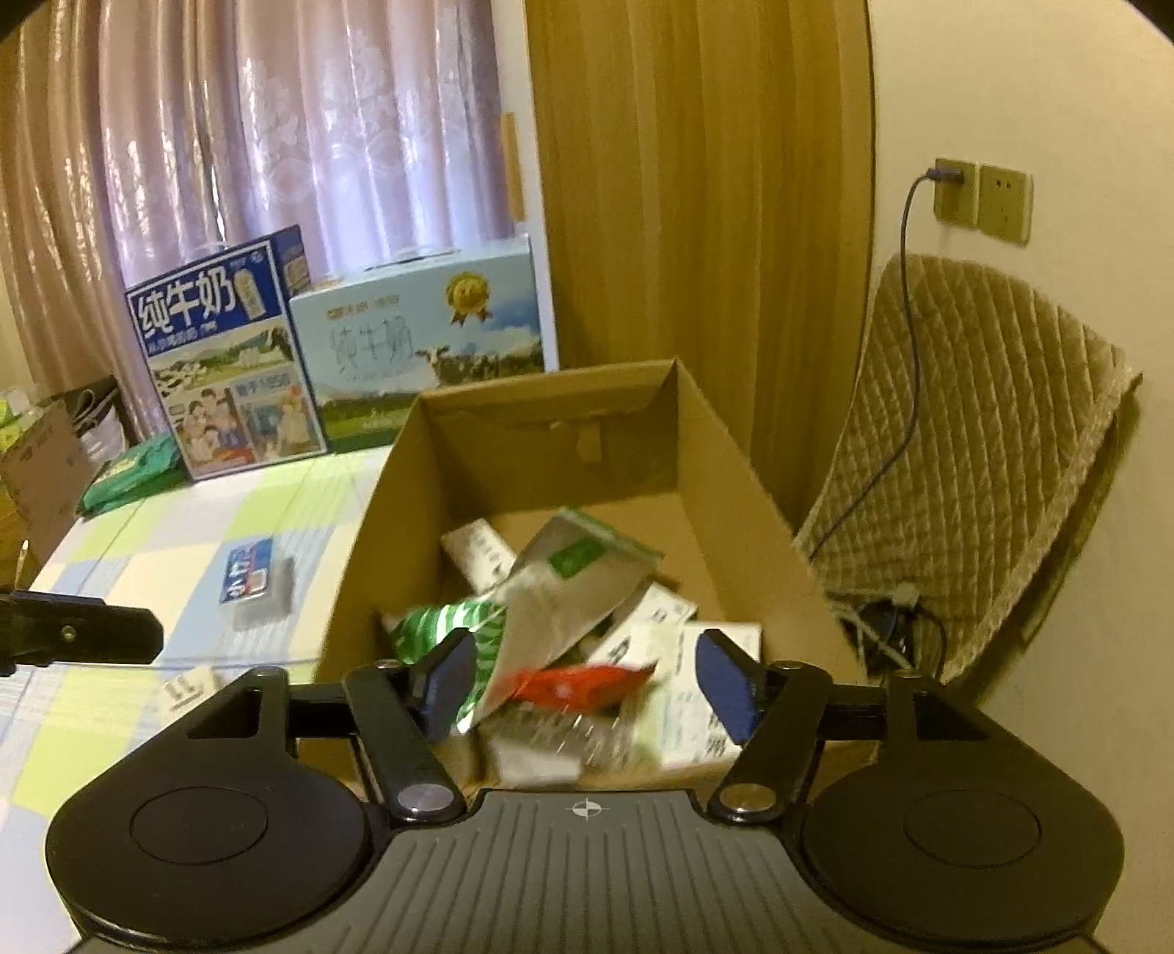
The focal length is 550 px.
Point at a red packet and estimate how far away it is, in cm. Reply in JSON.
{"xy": [580, 687], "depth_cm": 25.9}
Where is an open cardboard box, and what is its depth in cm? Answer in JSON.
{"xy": [734, 470], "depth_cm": 31.2}
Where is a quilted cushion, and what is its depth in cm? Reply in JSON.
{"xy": [954, 470], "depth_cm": 55.3}
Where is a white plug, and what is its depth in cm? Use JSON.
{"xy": [184, 690], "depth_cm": 30.7}
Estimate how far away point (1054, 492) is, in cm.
39.4
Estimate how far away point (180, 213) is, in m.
1.07
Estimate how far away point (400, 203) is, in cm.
124.4
